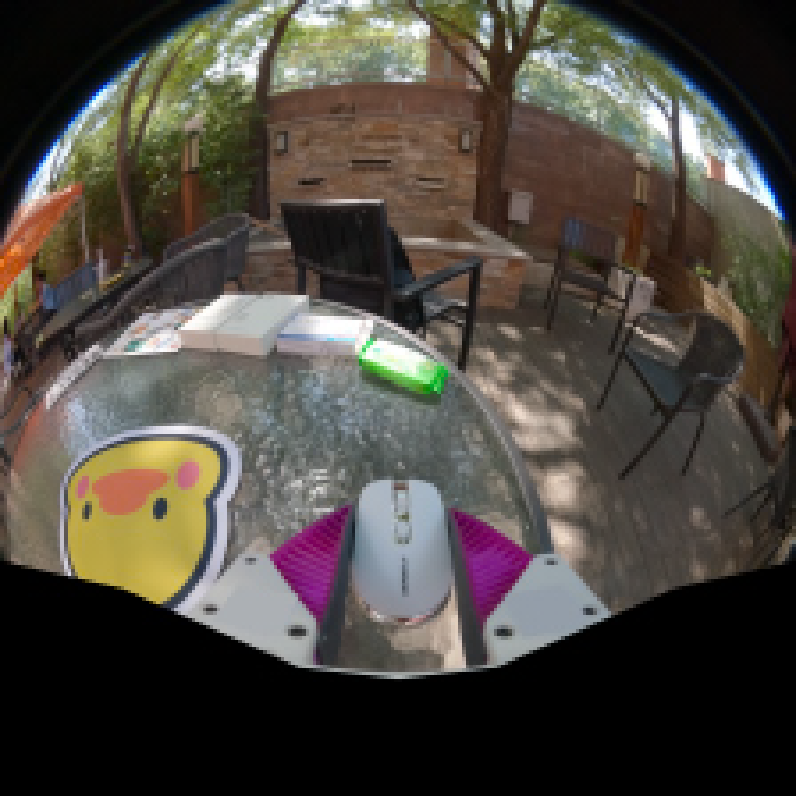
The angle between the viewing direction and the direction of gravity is 49 degrees.
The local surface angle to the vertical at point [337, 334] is 88 degrees.
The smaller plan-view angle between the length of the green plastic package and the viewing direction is 64 degrees.
